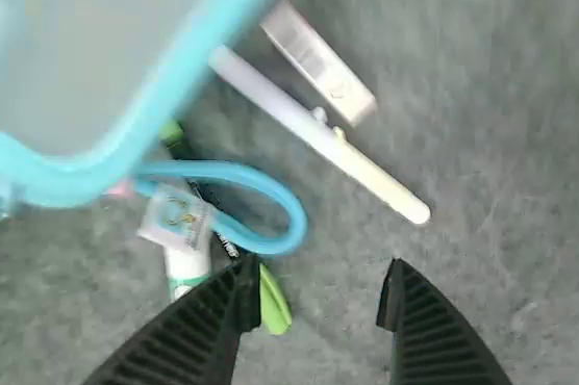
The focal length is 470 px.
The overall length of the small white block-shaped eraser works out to 66 millimetres.
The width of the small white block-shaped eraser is 18 millimetres.
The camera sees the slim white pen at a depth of 230 millimetres.
